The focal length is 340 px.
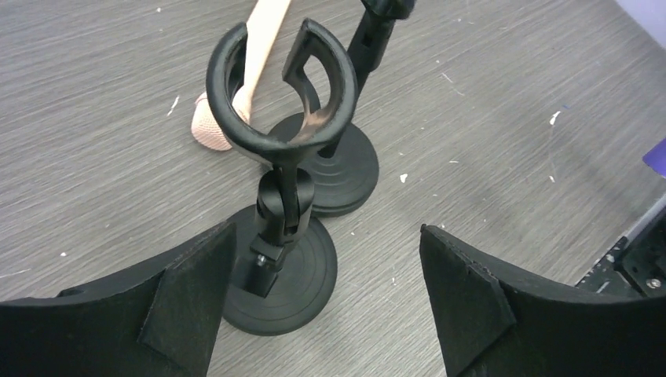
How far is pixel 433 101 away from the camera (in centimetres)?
39.7

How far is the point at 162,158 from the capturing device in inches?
12.27

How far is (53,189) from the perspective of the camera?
28.4cm

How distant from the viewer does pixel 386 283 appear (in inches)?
12.29

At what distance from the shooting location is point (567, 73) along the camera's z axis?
0.46m

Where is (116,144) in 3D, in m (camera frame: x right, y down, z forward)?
(-0.197, -0.042, 0.307)

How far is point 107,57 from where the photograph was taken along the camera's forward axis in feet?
1.10

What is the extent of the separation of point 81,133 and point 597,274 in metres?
0.53

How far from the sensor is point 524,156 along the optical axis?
0.40 m

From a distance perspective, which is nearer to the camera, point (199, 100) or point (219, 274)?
point (219, 274)

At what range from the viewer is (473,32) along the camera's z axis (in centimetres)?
45.1

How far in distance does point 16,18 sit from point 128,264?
276 millimetres

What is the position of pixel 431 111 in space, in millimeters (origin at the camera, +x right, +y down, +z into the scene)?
(114, -91, 391)

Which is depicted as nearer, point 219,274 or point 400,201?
point 219,274

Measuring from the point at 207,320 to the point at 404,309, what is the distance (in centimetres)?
22.8

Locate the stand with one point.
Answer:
[279, 268]

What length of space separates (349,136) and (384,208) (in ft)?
0.26
